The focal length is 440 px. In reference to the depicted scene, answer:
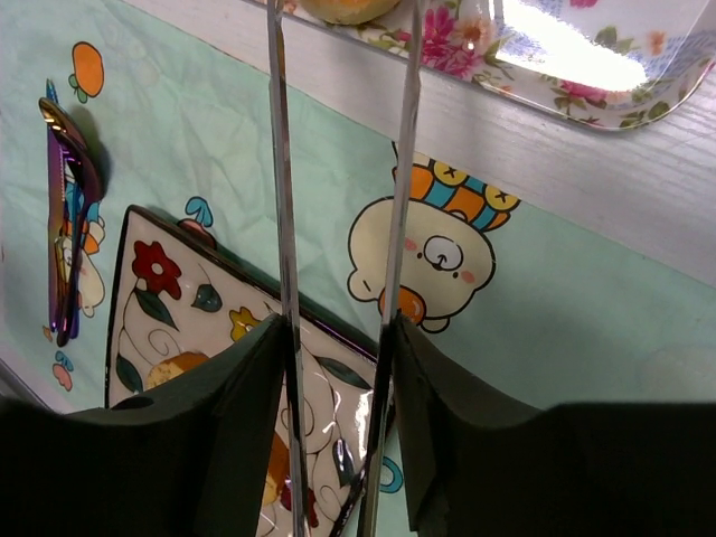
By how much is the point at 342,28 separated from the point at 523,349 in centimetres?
16.3

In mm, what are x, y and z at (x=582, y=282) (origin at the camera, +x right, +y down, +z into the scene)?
(93, 3, 180)

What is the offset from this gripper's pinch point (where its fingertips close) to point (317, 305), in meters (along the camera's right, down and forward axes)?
(-0.017, 0.001, 0.095)

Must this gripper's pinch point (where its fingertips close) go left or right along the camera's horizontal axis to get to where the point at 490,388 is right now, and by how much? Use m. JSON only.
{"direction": "right", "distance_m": 0.032}

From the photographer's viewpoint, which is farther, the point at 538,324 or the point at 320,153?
the point at 320,153

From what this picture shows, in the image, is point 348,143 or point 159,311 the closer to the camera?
point 348,143

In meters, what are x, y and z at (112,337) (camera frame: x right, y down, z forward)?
(-0.182, 0.046, 0.321)

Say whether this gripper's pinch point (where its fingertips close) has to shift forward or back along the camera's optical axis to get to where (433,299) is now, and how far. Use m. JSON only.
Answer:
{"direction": "forward", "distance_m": 0.064}

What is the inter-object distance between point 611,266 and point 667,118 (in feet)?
0.187

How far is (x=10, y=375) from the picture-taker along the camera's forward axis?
480 millimetres

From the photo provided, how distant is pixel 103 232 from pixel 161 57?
0.461 ft

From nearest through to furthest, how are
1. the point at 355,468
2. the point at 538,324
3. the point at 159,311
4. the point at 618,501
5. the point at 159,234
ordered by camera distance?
the point at 618,501
the point at 538,324
the point at 355,468
the point at 159,234
the point at 159,311

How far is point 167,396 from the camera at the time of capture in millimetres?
78

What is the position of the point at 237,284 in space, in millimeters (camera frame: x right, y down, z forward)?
(-69, 5, 251)

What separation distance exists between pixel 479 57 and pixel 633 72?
5.5 centimetres

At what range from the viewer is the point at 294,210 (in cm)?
23.9

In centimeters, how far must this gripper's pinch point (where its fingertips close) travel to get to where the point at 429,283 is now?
7.6

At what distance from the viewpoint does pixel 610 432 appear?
1.31 inches

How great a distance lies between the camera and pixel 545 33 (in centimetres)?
16.3

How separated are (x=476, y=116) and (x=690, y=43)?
2.89 inches

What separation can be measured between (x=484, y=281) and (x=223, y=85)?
17.6 cm

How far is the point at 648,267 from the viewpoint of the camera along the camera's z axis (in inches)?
6.62

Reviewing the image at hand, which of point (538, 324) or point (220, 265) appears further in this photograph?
point (220, 265)

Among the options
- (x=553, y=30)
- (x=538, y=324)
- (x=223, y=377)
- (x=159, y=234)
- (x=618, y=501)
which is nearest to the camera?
(x=618, y=501)

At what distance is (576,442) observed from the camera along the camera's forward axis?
1.30 inches

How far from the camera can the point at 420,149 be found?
199mm

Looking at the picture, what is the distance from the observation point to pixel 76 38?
29.0cm
